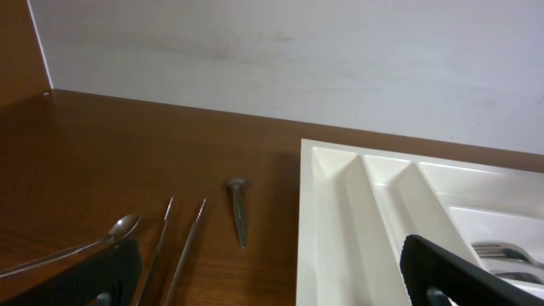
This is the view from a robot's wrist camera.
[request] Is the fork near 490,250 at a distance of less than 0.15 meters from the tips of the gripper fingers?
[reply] no
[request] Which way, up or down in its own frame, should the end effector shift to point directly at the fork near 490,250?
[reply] down
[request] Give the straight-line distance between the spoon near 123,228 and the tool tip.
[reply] roughly 269 millimeters
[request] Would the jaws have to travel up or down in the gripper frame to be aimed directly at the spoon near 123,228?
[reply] down
